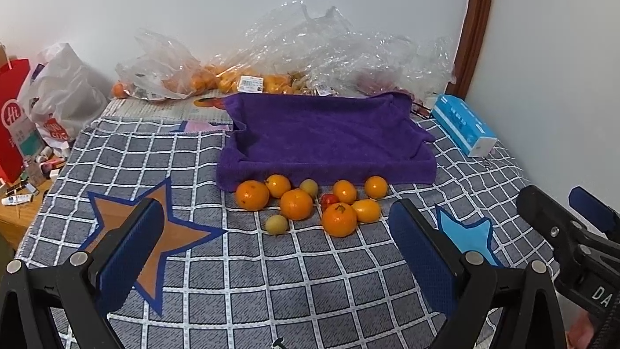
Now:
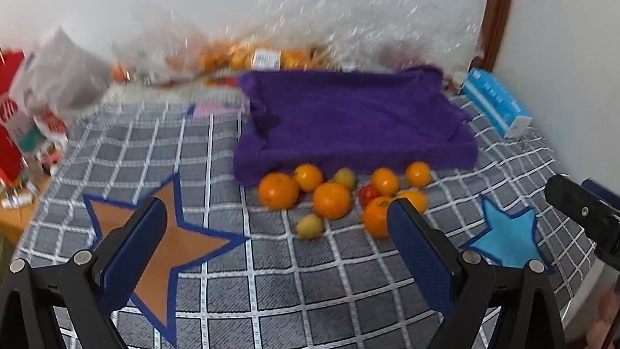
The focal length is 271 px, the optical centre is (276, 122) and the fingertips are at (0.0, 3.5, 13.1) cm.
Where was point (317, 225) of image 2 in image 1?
[283, 224]
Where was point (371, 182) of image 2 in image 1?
[332, 192]
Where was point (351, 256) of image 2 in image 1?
[311, 250]
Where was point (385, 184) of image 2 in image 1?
[343, 194]
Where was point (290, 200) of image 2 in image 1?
[262, 203]
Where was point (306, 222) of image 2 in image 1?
[273, 221]
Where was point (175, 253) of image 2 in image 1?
[165, 241]
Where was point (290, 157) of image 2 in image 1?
[265, 168]
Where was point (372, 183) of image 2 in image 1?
[334, 193]
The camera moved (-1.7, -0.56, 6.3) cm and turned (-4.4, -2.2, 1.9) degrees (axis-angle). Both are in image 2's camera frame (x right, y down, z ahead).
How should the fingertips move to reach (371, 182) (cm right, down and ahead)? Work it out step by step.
Same point in image 1: (332, 192)
Lens distortion: too large to triangulate
Depth by eye ≈ 29.5 cm
Right of the camera ≈ 10.9 cm
Down from the camera ≈ 6.9 cm
From the fingertips = (right, down, depth) − fingertips = (10.9, 6.9, 29.5) − (0.0, 3.5, 13.1) = (10.9, 3.4, 16.4) cm
Is that point where the fingertips would close? no
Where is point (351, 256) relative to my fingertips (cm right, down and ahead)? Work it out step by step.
Same point in image 1: (311, 250)
Lens distortion: too large to triangulate
Depth by eye ≈ 23.0 cm
Right of the camera ≈ 7.2 cm
Down from the camera ≈ 12.8 cm
From the fingertips = (right, down, depth) − fingertips = (7.2, 12.8, 23.0) − (0.0, 3.5, 13.1) = (7.2, 9.3, 9.9) cm
Is that point where the fingertips would close? no
